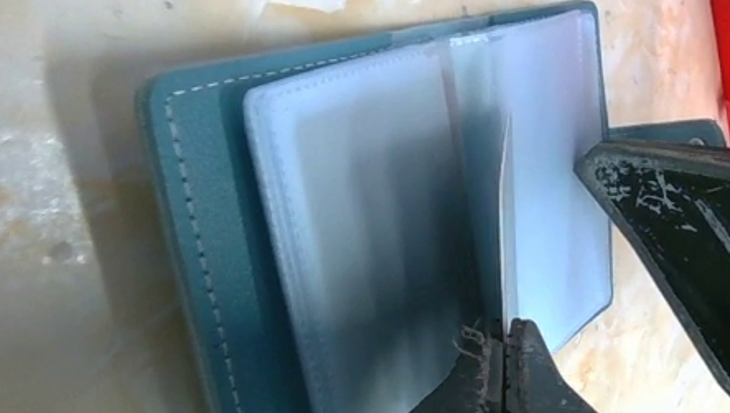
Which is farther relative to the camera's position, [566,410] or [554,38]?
[554,38]

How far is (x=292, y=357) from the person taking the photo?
124 mm

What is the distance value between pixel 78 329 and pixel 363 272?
46 mm

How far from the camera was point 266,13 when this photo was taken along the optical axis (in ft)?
0.442

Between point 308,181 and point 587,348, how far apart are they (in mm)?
154

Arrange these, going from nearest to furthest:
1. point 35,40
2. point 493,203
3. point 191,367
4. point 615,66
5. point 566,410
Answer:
1. point 566,410
2. point 35,40
3. point 191,367
4. point 493,203
5. point 615,66

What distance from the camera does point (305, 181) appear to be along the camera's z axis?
12.1 centimetres

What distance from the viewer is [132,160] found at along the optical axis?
0.394ft

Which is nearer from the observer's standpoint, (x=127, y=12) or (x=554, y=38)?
(x=127, y=12)

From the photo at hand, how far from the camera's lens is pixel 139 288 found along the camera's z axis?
0.401 ft

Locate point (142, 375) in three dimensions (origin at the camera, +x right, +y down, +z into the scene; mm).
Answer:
(-35, 28, 124)

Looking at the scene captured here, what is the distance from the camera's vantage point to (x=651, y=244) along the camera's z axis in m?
0.188

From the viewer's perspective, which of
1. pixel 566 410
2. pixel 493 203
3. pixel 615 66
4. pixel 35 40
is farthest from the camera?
pixel 615 66

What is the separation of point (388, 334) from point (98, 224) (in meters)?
0.055

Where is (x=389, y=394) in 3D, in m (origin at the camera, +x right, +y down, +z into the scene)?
(0.005, 0.037, 0.142)

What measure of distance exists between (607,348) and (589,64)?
0.108 meters

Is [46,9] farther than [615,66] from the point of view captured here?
No

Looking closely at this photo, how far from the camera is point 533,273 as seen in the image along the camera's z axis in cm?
18.6

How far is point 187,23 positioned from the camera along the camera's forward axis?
0.408 ft

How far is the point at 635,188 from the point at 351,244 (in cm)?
9.5

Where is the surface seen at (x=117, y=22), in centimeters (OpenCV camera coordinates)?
(-3.6, -2.7, 11.7)

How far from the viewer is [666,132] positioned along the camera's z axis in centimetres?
20.4
